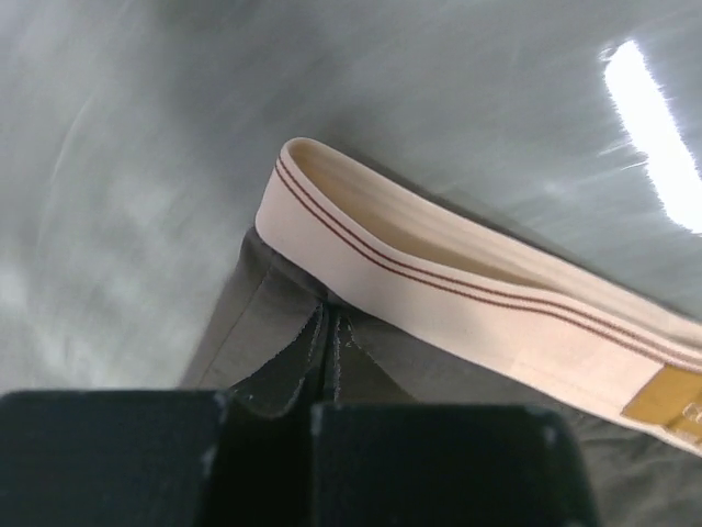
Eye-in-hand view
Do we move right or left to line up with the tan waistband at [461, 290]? right
